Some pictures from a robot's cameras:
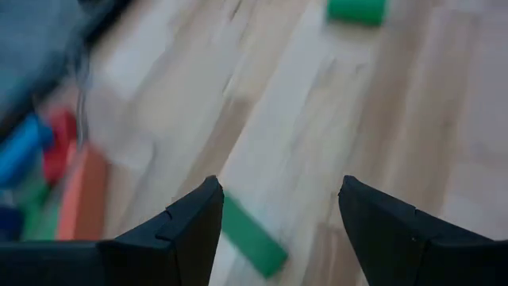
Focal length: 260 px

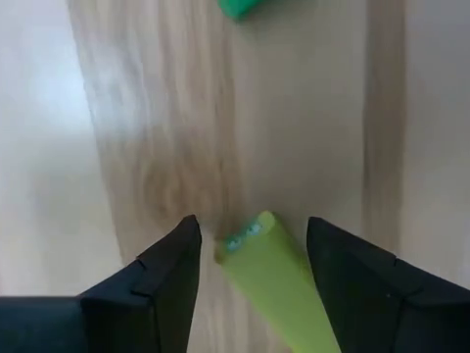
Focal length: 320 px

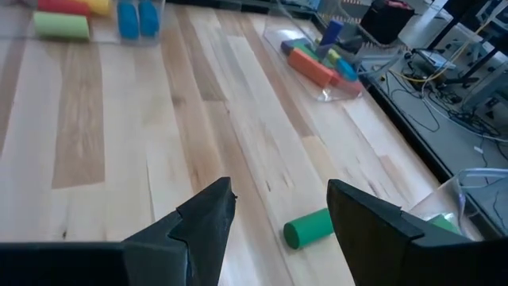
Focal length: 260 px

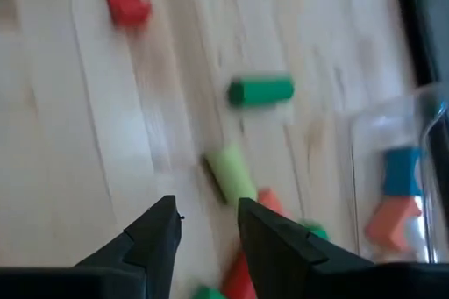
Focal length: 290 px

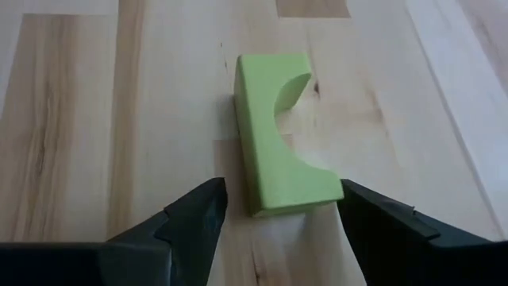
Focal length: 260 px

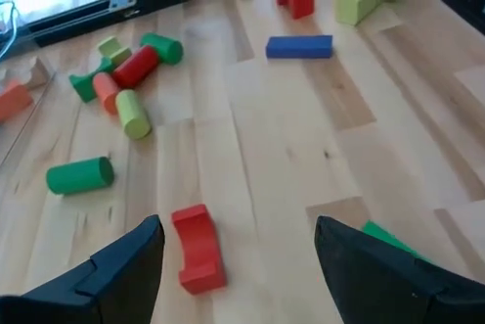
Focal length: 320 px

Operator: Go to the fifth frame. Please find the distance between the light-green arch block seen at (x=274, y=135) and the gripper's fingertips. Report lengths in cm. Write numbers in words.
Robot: three centimetres
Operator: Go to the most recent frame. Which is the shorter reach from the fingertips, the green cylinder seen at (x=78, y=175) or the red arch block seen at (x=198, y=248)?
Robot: the red arch block
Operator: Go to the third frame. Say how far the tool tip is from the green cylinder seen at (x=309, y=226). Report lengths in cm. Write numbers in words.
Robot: nineteen centimetres
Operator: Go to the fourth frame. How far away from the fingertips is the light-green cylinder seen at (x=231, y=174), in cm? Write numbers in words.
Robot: sixteen centimetres
